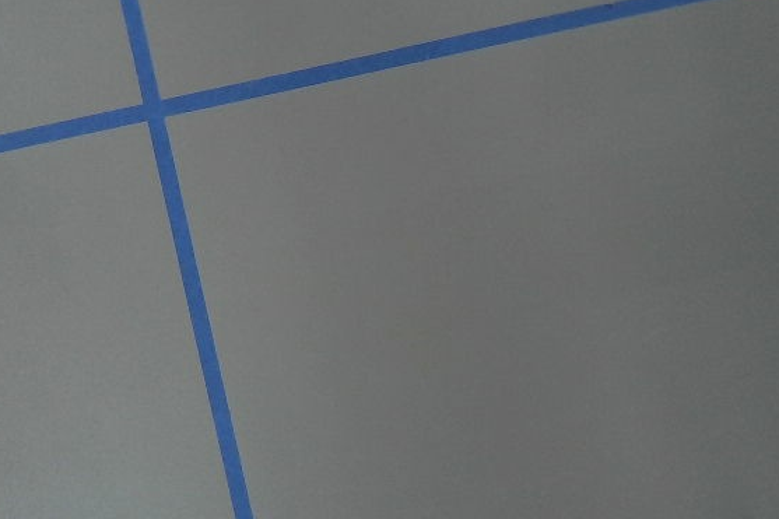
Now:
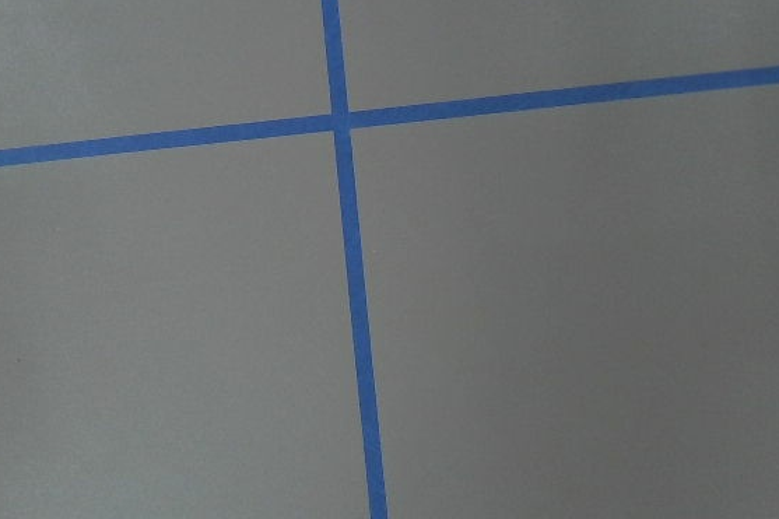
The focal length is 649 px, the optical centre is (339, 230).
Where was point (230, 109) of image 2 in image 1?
[36, 110]
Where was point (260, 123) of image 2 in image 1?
[70, 122]
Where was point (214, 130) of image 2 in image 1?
[23, 134]
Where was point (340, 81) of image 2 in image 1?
[147, 70]
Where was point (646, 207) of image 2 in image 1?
[467, 164]
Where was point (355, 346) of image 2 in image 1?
[197, 337]
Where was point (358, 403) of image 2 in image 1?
[207, 394]
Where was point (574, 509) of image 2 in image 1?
[431, 469]
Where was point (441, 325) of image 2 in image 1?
[280, 305]
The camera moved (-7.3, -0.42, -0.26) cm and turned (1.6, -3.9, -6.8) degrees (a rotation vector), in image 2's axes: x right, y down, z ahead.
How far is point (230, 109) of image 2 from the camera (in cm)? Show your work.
Same point in image 1: (36, 110)
Lens distortion: small
Without the rotation = (36, 110) rotated by (-1.6, 3.9, 6.8) degrees = (104, 100)
Parallax in x = 104 − 230 = -126 px
Pixels from centre = 104 − 339 = -235 px
Depth = (focal length × move right − pixels from centre × move ahead) / parallax = (649 × (-7.3) − (-235) × (-0.26)) / (-126) = (-4737.7 − 61.1) / (-126) = -4798.8 / (-126) = 38.1 cm
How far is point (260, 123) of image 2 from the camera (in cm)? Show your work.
Same point in image 1: (70, 122)
Lens distortion: small
Without the rotation = (70, 122) rotated by (-1.6, 3.9, 6.8) degrees = (134, 115)
Parallax in x = 134 − 260 = -126 px
Pixels from centre = 134 − 339 = -205 px
Depth = (focal length × move right − pixels from centre × move ahead) / parallax = (649 × (-7.3) − (-205) × (-0.26)) / (-126) = (-4737.7 − 53.3) / (-126) = -4791 / (-126) = 38.0 cm
